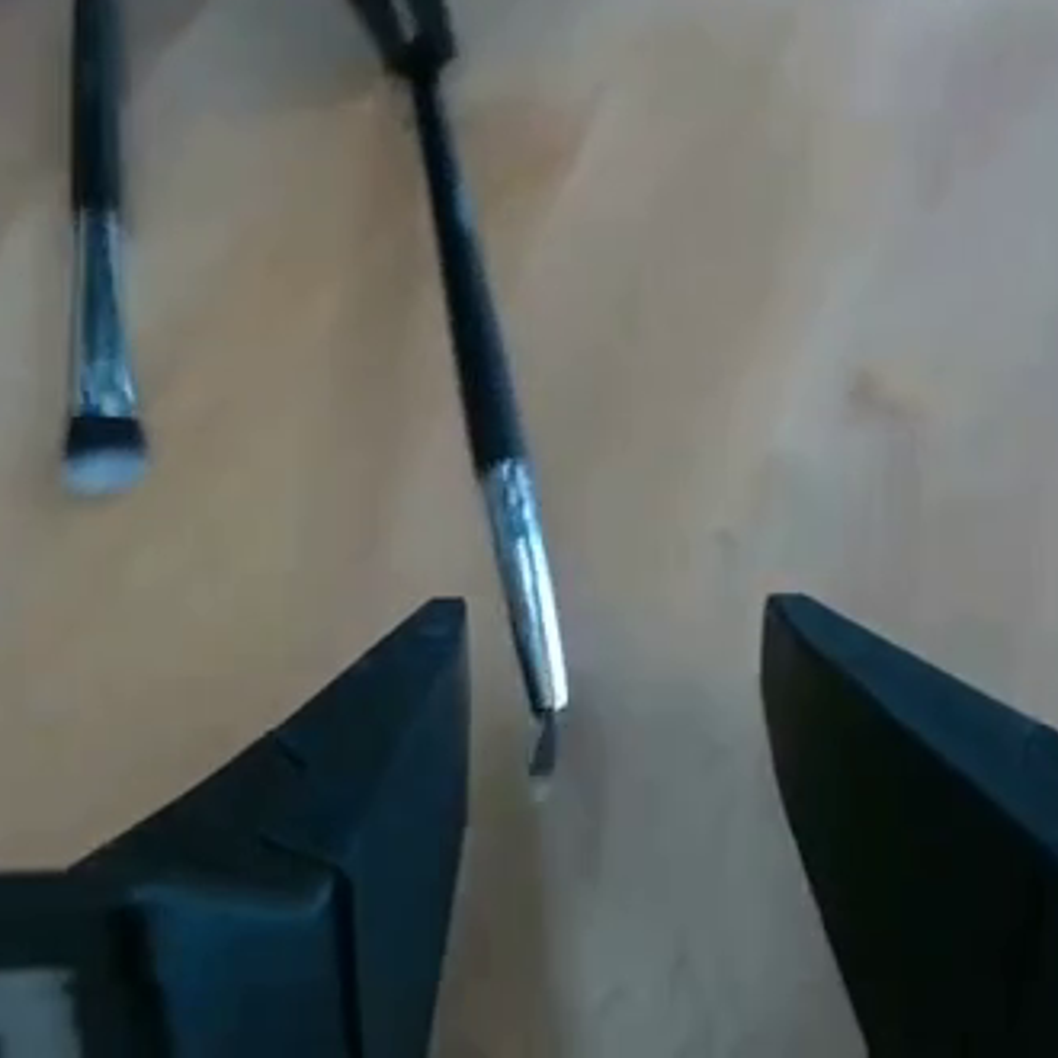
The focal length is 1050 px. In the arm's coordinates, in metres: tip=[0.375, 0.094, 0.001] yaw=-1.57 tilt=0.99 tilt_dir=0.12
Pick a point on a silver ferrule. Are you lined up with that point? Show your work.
Silver ferrule: pixel (511, 485)
Where the gripper would land if lowered vertically: (645, 691)
Offset right in the picture ~ -0.016 m
Offset up in the picture ~ 0.029 m
Picture right, in the arm's axes = (cos(yaw), sin(yaw)) = (cos(-1.57), sin(-1.57)) = (0.001, -1.000)
Picture up, in the arm's axes = (-sin(yaw), cos(yaw)) = (1.000, 0.001)
Move = offset right * picture right + offset up * picture up = -0.016 * (0.001, -1.000) + 0.029 * (1.000, 0.001) = (0.029, 0.016) m
New position = tip + move = (0.375, 0.094) + (0.029, 0.016) = (0.404, 0.110) m
Length of the move = sqrt(0.029**2 + 0.016**2) = 0.033 m
Lined up (within 0.02 m)? 0.033 >= 0.02, so no
